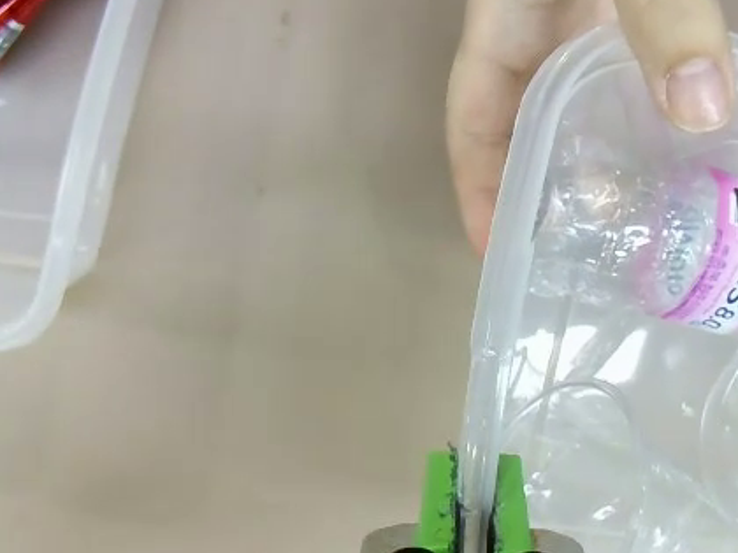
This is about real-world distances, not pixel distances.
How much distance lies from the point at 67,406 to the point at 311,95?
0.21 meters

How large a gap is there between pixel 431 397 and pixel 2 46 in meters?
0.28

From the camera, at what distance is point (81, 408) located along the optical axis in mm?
322

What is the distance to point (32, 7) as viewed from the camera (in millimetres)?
252

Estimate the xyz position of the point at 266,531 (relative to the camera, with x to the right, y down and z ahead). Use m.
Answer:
(-0.060, 0.143, 0.338)

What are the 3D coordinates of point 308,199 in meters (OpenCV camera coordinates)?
(-0.030, -0.039, 0.315)

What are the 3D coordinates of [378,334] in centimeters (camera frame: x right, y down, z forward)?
(0.5, 3.0, 32.7)

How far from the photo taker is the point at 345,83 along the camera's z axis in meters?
0.31

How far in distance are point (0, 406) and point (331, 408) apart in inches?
7.51

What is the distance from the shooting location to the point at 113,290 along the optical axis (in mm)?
316

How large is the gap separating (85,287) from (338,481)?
17.3 centimetres

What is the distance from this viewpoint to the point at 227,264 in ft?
1.04

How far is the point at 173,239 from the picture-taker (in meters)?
0.32

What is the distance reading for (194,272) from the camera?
318 mm

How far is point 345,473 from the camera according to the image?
0.34 metres

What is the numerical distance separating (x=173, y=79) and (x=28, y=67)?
0.08 m

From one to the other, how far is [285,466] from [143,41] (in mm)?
236

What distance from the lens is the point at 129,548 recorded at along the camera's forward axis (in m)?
0.33
